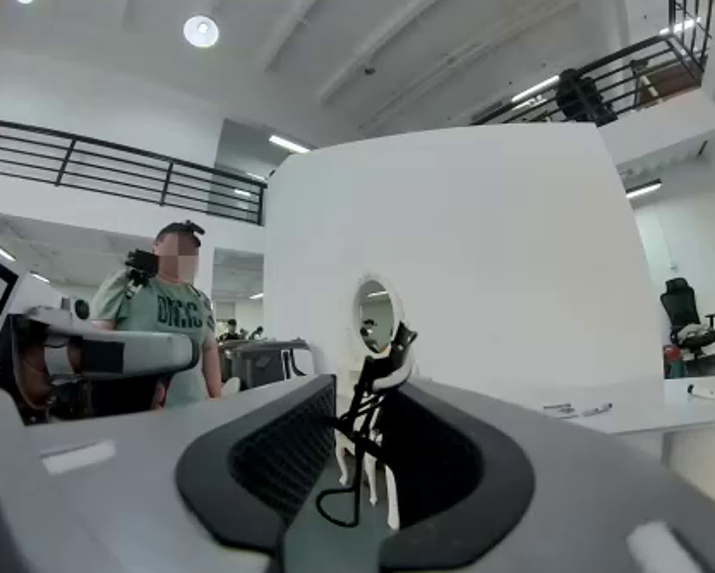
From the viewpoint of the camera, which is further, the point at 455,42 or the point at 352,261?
the point at 455,42

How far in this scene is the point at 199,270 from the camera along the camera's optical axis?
10.183 ft

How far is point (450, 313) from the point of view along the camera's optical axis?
1534 mm

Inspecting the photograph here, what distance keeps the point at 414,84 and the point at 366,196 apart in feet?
13.599

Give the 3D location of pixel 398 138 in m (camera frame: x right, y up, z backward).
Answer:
(0.336, 1.212, -1.889)

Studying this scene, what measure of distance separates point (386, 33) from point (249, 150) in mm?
3305

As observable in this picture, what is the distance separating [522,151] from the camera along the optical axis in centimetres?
119.2

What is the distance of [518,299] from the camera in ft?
4.037

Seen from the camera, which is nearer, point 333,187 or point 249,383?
point 249,383

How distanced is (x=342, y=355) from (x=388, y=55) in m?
5.189

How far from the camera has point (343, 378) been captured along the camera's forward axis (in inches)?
78.66

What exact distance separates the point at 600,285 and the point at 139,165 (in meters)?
4.764

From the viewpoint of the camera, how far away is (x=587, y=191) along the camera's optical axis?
95.6 centimetres

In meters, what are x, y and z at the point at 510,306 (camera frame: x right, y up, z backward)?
(0.814, -0.119, -1.265)

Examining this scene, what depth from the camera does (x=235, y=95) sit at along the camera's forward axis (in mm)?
3733

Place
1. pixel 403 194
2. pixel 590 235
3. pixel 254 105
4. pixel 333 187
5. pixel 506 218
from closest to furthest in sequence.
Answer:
pixel 590 235, pixel 506 218, pixel 403 194, pixel 333 187, pixel 254 105

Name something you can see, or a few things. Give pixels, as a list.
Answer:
- thin black eyelash curler [362, 422]

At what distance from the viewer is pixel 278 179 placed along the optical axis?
358.1 cm
